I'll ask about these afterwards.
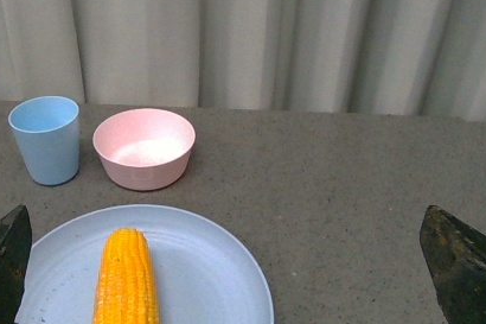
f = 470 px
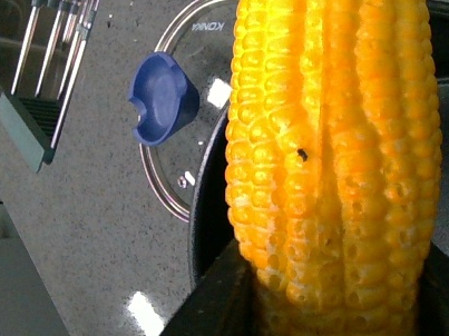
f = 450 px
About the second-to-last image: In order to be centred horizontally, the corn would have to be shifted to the right.
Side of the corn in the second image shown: right.
